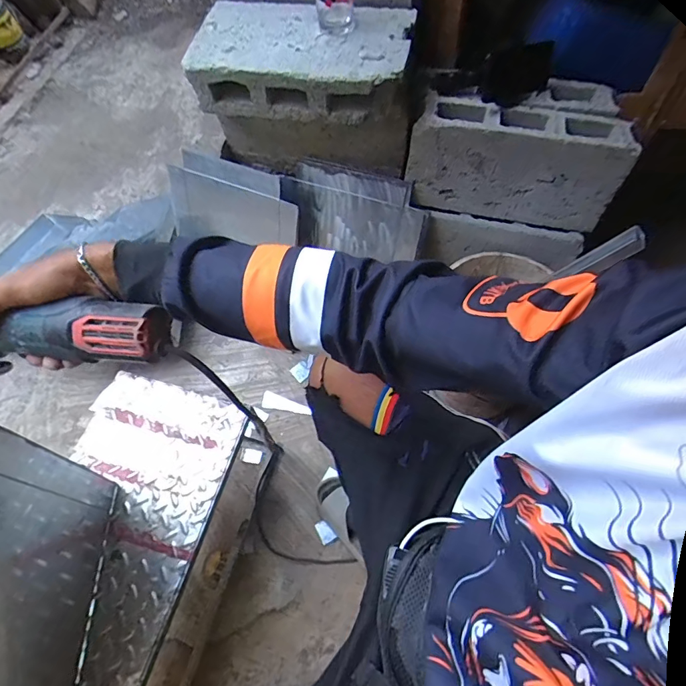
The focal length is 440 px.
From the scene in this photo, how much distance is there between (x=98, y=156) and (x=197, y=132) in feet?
1.30

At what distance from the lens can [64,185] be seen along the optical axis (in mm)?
1617

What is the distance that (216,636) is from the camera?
94.3 centimetres

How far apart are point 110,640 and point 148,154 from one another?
1687 millimetres

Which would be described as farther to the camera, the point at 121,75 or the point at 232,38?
the point at 121,75

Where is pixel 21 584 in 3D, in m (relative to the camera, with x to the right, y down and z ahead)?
(-0.521, 0.392, 0.707)

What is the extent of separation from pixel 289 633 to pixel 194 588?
0.24 metres

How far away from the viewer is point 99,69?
1.97 metres

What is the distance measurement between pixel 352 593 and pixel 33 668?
582 mm

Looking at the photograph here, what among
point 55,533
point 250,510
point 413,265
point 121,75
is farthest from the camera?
point 121,75

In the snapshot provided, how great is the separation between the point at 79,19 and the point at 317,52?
205.3 centimetres

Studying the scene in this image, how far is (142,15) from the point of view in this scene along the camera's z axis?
2.17 m

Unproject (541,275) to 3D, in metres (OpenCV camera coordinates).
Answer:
(0.458, -0.155, 1.003)

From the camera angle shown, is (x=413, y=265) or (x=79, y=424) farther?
(x=79, y=424)

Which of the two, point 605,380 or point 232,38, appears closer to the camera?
point 605,380

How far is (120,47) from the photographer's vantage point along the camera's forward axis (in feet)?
6.73

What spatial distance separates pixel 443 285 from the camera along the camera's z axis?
0.34m

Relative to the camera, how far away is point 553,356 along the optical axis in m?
0.26

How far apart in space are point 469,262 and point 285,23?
0.60 metres

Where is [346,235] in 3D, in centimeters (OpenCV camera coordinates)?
(0.9, -26.4, 107.0)

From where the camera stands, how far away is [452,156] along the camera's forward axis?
872mm

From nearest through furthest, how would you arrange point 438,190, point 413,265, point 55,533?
point 413,265, point 55,533, point 438,190

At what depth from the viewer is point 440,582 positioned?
0.37 m
